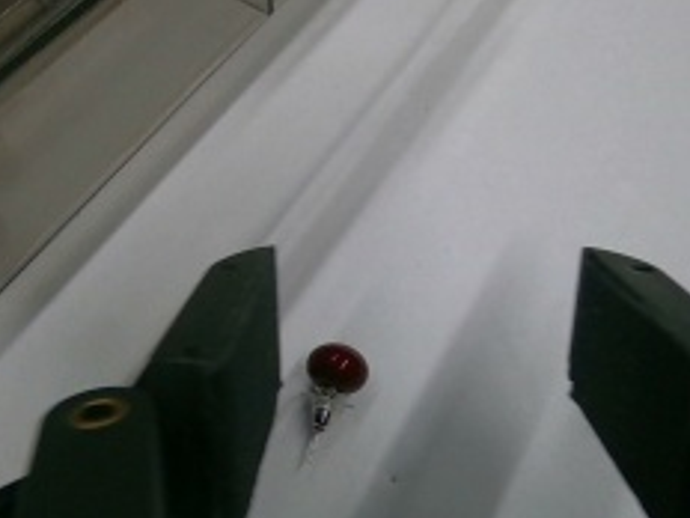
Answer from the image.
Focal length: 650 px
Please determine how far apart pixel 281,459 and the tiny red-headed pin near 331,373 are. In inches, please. About 0.7 inches
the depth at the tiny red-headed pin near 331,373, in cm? About 12.2 centimetres
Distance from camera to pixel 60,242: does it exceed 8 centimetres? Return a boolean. True
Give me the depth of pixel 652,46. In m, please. About 0.169 metres
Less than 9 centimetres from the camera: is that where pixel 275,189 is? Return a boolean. False
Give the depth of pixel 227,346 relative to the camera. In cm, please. About 7.3 centimetres
